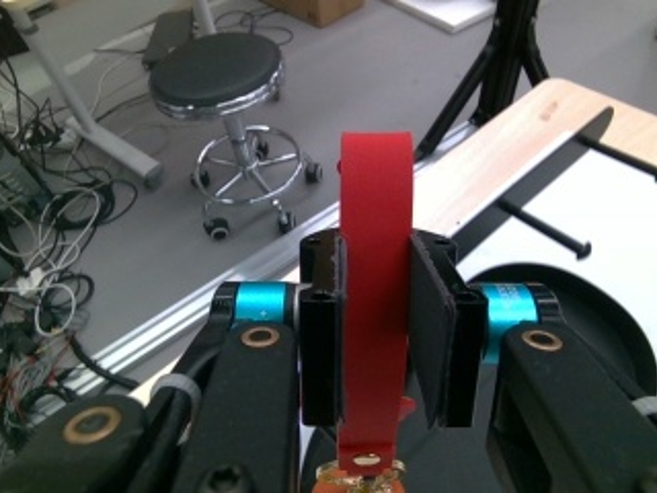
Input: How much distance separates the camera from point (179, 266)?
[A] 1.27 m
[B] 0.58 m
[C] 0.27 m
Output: [A] 1.27 m
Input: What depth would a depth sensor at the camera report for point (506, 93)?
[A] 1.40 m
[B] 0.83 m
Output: [A] 1.40 m
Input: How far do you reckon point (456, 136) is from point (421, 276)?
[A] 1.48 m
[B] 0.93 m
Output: [A] 1.48 m
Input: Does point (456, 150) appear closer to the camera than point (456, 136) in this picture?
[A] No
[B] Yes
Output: [B] Yes
